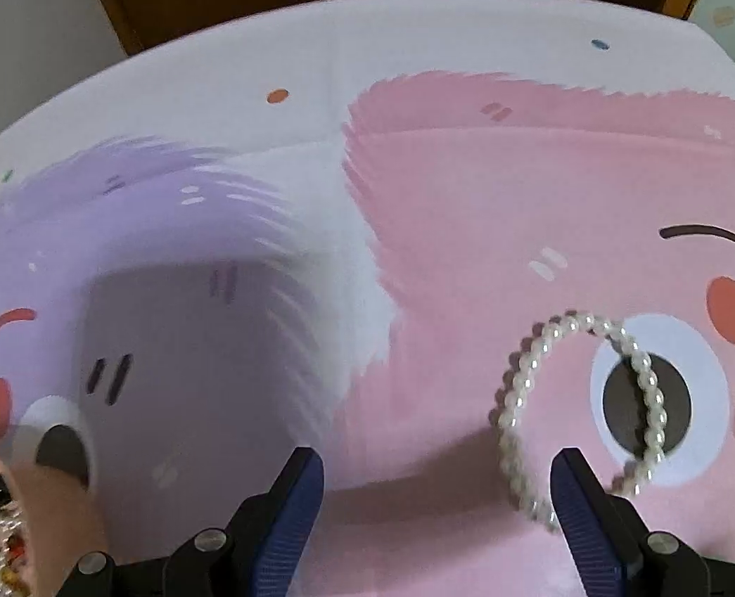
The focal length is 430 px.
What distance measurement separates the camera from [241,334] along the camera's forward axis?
6.38 inches

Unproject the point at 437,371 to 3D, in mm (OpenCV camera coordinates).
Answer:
(24, 25, 149)

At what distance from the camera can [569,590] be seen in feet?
0.36

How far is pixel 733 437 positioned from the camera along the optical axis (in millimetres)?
123

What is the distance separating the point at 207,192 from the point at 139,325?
6.9 centimetres

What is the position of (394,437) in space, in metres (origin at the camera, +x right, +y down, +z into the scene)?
(0.008, 0.047, 0.141)

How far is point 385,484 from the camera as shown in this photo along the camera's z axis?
0.440 ft

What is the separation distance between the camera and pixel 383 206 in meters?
0.18

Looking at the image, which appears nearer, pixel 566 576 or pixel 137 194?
pixel 566 576

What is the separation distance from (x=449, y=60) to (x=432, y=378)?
0.605ft

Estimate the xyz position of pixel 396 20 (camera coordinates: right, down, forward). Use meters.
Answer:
(0.012, -0.187, 0.246)

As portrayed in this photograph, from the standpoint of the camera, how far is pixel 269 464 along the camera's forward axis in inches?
5.54

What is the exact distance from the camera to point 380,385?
0.15 m

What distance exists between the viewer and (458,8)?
251 mm

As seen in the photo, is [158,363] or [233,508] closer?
[233,508]

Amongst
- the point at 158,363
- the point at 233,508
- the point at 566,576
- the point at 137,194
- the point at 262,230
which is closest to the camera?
the point at 566,576

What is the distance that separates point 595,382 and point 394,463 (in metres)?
0.08

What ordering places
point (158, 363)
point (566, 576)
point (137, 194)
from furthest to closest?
point (137, 194) → point (158, 363) → point (566, 576)

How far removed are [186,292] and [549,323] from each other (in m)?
0.15

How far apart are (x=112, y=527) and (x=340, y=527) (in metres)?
0.10

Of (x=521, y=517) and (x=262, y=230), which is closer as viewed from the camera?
(x=521, y=517)

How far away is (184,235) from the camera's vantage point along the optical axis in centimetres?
18.5
